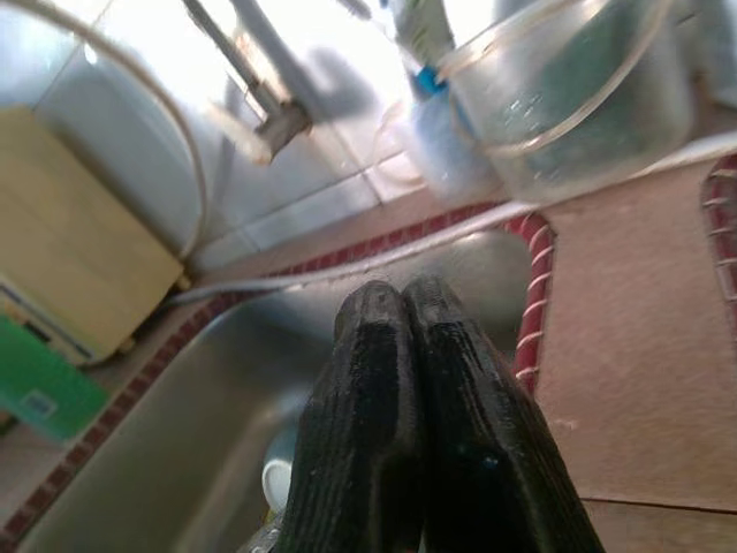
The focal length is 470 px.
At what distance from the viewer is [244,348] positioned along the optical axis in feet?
1.660

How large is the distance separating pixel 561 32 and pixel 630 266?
0.357 feet

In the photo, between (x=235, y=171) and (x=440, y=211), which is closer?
(x=440, y=211)

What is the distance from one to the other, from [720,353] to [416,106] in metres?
0.217

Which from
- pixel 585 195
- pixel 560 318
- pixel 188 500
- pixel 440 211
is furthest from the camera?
pixel 188 500

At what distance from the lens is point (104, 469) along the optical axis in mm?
415

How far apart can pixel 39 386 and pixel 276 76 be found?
35.3 centimetres

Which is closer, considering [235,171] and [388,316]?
[388,316]

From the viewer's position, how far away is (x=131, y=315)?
1.735 ft

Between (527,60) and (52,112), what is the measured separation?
560 mm

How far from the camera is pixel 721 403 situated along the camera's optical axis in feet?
0.448

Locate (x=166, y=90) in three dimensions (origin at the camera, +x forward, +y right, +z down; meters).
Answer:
(0.456, -0.200, -0.180)

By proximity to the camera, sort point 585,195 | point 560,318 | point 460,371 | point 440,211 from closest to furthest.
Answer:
point 460,371 < point 560,318 < point 585,195 < point 440,211

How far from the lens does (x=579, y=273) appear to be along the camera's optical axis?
21.4 cm

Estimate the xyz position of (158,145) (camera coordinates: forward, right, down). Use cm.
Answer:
(51.1, -23.3, -14.0)

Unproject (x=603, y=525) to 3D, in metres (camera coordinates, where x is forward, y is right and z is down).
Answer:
(0.130, 0.066, 0.072)

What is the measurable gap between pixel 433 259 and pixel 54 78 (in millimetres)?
472

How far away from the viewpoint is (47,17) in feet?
0.995

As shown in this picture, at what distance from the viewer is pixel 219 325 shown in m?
0.502

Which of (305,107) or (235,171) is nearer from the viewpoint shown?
(305,107)

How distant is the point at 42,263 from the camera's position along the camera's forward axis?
47.4 cm

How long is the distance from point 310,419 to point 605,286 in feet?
0.574

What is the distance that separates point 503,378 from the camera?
2.59 inches
